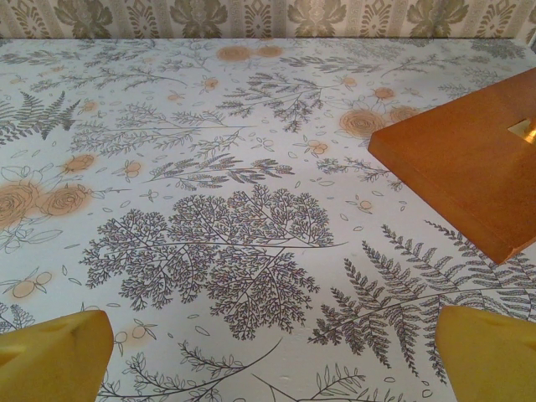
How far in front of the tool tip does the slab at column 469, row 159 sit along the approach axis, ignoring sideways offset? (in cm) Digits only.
14.7

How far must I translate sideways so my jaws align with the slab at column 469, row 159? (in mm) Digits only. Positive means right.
+139

